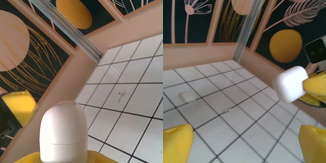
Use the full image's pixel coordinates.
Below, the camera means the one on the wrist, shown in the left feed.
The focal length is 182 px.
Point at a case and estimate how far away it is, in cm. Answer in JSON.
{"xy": [64, 141], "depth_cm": 7.4}
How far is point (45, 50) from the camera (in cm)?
82.0
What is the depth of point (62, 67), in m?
0.856
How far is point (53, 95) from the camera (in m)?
0.840
